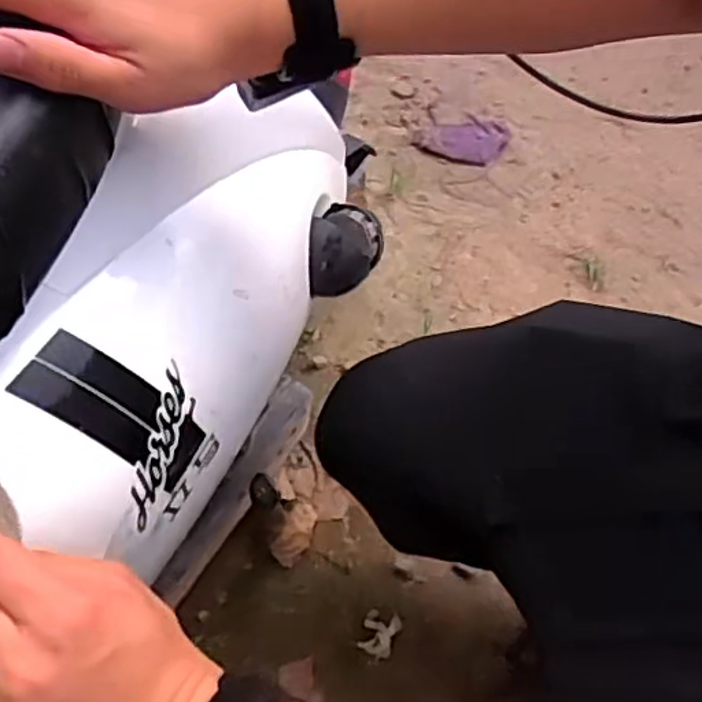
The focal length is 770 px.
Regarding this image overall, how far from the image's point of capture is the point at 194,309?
45.4cm

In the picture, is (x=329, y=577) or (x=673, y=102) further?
(x=673, y=102)

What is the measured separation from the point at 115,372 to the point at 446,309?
2.057 ft

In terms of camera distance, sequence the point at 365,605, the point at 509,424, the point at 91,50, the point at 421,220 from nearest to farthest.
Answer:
the point at 91,50, the point at 509,424, the point at 365,605, the point at 421,220

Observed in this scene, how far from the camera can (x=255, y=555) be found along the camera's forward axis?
84.8 centimetres

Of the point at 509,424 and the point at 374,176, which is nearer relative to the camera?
the point at 509,424

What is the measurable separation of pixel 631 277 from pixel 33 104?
85.3 centimetres

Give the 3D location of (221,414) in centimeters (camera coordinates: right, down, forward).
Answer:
(-7.8, 3.8, 47.9)

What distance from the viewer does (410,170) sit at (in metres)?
1.071

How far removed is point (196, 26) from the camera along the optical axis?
34.2cm

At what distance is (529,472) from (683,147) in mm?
808

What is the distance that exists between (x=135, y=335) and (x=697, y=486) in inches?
13.86

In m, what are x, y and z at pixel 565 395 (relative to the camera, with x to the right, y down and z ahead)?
(0.153, 0.031, 0.543)

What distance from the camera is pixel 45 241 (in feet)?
1.136

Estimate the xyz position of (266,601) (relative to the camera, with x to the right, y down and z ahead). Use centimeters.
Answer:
(-8.6, 25.9, 83.1)

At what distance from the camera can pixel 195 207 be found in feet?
1.542

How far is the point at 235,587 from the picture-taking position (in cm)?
83.3

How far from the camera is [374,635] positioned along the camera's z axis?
0.815m

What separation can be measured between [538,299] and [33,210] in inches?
30.29

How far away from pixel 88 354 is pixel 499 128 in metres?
0.854

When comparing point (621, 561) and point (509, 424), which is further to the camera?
point (509, 424)

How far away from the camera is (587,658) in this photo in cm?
45.1

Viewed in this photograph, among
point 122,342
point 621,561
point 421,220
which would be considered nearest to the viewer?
point 122,342
